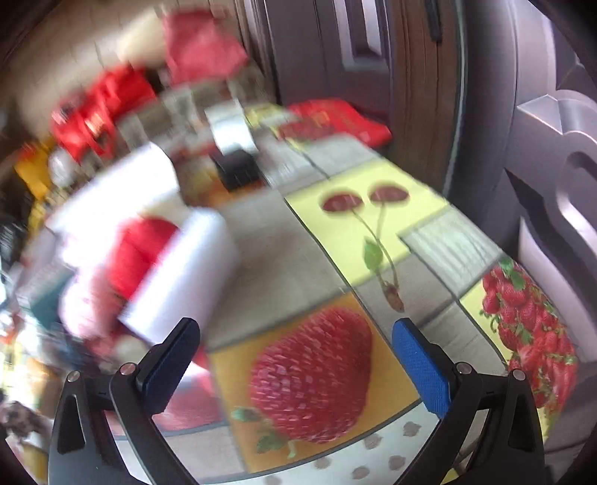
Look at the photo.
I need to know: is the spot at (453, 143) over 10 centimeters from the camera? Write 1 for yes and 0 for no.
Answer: 1
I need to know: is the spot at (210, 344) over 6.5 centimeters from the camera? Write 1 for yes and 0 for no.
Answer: 1
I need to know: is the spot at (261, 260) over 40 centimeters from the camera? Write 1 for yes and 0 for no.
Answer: 0
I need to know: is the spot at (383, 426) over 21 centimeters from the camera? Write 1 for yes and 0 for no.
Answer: 0
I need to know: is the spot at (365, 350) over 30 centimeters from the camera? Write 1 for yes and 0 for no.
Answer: 0
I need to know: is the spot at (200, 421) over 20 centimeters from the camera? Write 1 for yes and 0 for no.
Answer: 0
